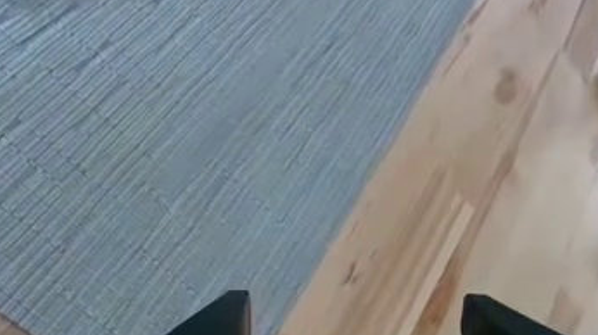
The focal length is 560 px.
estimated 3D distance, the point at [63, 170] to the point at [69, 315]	0.058 m
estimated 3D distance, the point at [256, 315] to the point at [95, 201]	0.086 m
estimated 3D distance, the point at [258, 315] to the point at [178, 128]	0.093 m
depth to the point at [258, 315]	0.253 m
